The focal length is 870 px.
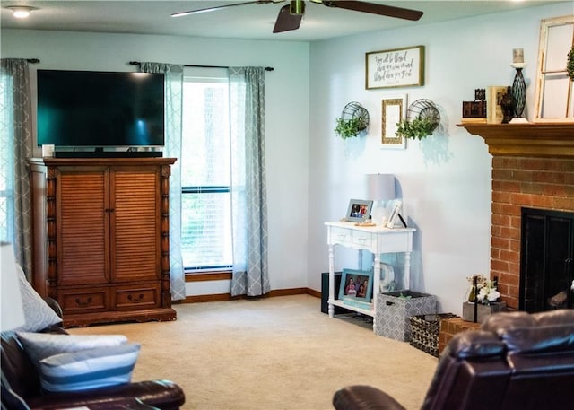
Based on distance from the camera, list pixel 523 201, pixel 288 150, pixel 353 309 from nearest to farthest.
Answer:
pixel 523 201 → pixel 353 309 → pixel 288 150

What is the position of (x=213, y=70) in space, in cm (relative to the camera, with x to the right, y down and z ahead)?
(-67, -124, 800)

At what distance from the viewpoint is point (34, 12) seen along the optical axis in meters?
6.23

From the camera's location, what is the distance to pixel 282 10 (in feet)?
15.3

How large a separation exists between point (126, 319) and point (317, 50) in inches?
123

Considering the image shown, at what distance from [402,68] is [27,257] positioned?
3.51 m

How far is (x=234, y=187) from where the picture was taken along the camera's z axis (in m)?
8.09

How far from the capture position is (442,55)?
6730 millimetres

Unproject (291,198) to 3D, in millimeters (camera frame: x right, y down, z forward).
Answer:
(39, -61, 8477)

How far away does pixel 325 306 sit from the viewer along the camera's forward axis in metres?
7.59

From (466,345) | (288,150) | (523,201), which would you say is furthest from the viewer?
(288,150)

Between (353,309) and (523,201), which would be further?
(353,309)

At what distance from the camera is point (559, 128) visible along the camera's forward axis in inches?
210

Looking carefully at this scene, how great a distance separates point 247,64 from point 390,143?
5.59 feet

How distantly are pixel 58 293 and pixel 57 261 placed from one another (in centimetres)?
26

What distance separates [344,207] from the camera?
796 cm

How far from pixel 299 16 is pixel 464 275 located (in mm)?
2777

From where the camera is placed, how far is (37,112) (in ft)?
23.5

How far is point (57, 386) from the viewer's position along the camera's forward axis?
11.3 feet

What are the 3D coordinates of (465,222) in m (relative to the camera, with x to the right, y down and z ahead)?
(1.35, 0.13, 6.54)

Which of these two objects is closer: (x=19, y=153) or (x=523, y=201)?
(x=523, y=201)

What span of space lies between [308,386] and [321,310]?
7.47 feet

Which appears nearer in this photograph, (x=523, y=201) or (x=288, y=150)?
(x=523, y=201)
